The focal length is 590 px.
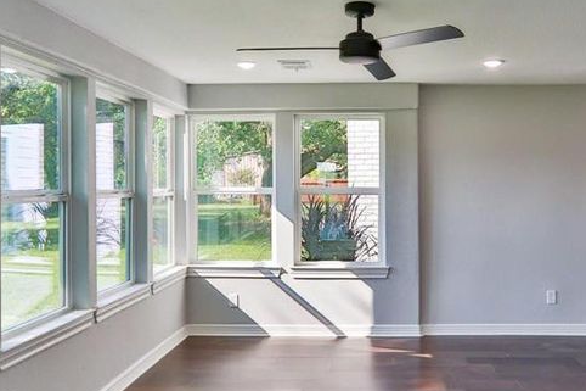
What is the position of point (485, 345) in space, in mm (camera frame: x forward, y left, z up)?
(5192, -1732, -1341)

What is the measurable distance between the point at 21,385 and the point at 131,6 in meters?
2.05

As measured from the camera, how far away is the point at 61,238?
387cm

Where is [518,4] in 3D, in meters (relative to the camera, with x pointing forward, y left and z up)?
(3.05, -1.19, 1.01)

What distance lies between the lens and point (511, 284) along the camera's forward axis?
218 inches

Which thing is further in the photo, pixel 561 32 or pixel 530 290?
pixel 530 290

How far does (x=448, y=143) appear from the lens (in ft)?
18.4

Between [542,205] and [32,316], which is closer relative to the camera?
[32,316]

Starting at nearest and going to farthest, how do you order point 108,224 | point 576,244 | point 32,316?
point 32,316
point 108,224
point 576,244

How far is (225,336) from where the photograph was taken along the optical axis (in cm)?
575

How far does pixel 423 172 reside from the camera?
5644mm

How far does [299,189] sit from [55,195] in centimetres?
256

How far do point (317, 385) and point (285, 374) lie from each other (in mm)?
366

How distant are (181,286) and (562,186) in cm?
375

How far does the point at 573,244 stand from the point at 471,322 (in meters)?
1.22

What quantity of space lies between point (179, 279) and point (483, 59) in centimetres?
333

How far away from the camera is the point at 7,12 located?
299cm

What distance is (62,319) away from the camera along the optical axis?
365 cm

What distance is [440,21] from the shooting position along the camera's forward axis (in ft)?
11.1

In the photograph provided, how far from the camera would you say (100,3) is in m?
3.22

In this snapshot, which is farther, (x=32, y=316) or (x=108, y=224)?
(x=108, y=224)

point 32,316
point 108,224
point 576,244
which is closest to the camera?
point 32,316

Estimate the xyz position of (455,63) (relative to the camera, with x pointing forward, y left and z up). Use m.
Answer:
(4.58, -1.28, 1.03)
